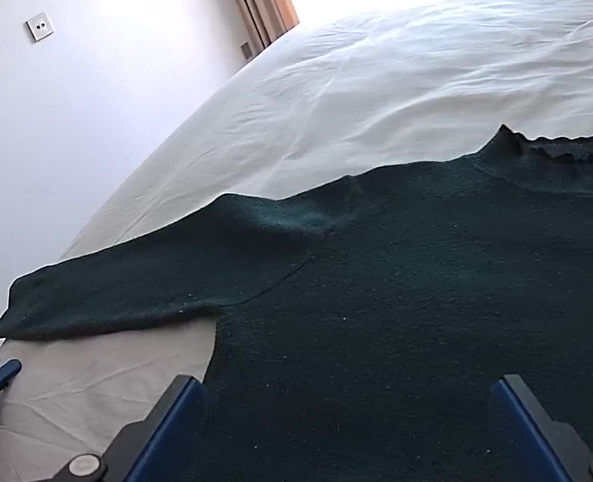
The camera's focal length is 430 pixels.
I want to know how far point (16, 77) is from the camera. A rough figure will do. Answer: roughly 1124 millimetres
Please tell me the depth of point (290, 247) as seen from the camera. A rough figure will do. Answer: roughly 345 millimetres
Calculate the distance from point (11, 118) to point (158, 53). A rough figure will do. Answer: roughly 825 millimetres
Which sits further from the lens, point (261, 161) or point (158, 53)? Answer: point (158, 53)
